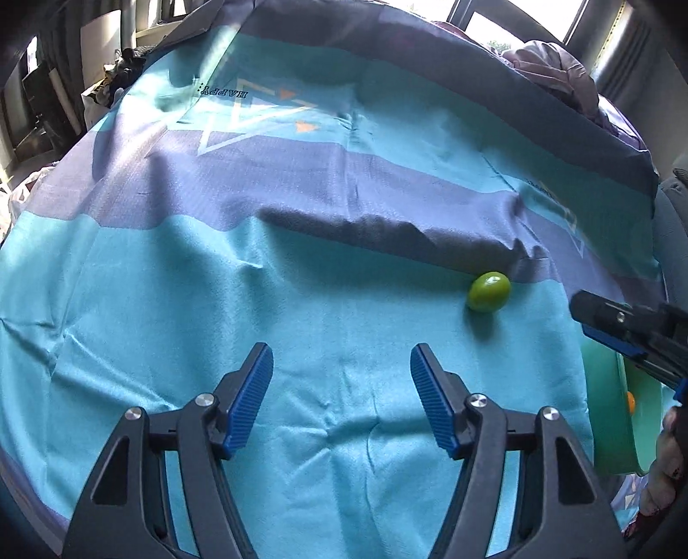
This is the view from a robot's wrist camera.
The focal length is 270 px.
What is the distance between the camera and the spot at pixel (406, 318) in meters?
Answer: around 0.189 metres
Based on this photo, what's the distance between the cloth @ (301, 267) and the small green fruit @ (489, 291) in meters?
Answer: around 0.147 metres
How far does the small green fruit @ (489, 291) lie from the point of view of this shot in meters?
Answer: around 0.190 metres
